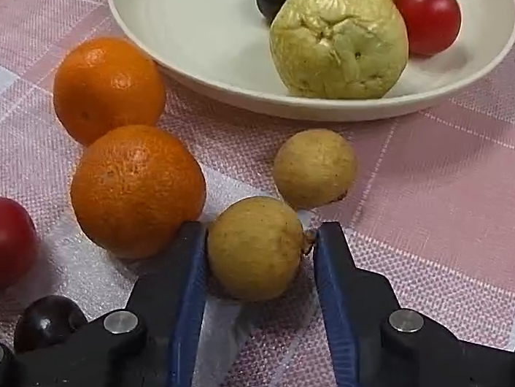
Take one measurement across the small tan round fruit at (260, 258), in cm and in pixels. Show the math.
Actual span ≈ 2.7 cm
Edge pixels: (232, 203), (280, 296)
Apparent span = √((280 − 232)² + (296 − 203)²) = 105 px
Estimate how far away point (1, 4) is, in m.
0.225
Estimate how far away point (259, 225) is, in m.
0.107
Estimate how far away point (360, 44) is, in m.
0.131
